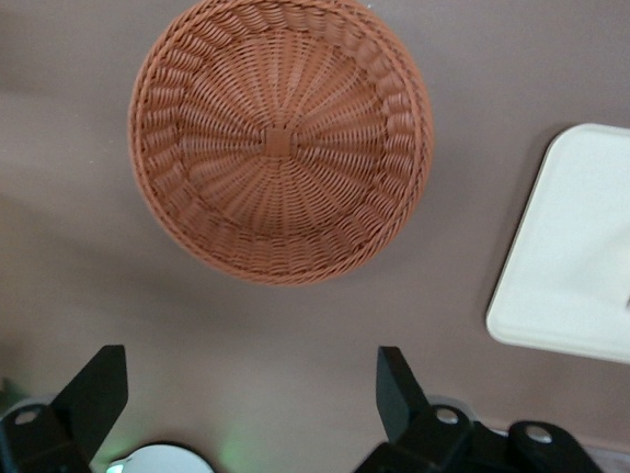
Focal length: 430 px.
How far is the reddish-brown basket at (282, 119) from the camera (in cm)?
40.4
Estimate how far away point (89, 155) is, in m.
0.484
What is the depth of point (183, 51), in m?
0.395
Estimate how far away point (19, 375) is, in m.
0.614
